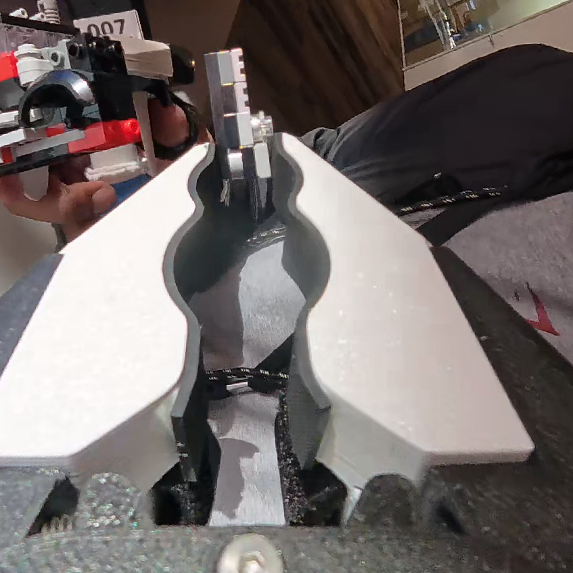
**Question:** Which object, the spot at (218, 197) or the spot at (424, 524), has more distance to the camera?
A) the spot at (424, 524)
B) the spot at (218, 197)
**Answer:** B

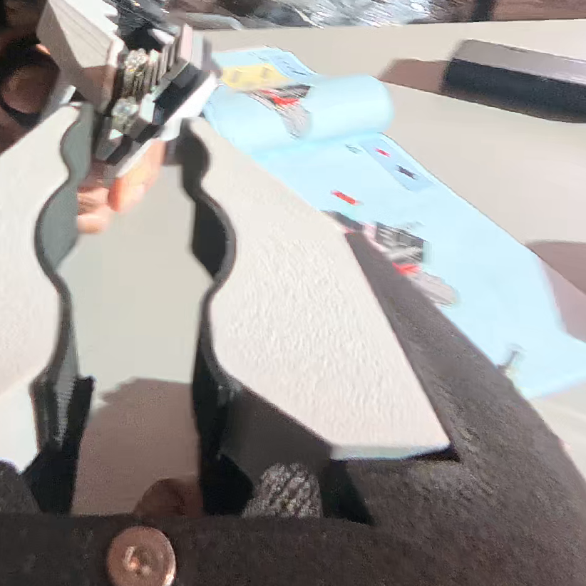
**Question:** Which object, the spot at (477, 259) or the spot at (445, 403), has more distance to the camera?
A) the spot at (445, 403)
B) the spot at (477, 259)
**Answer:** B

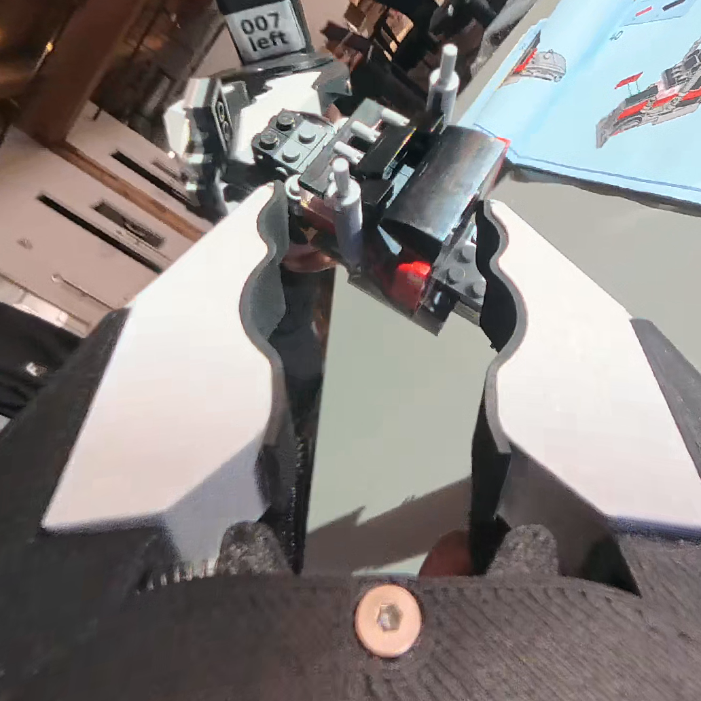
**Question:** Which object, the spot at (490, 469) or the spot at (272, 168), has more distance to the camera?
A) the spot at (490, 469)
B) the spot at (272, 168)
**Answer:** B

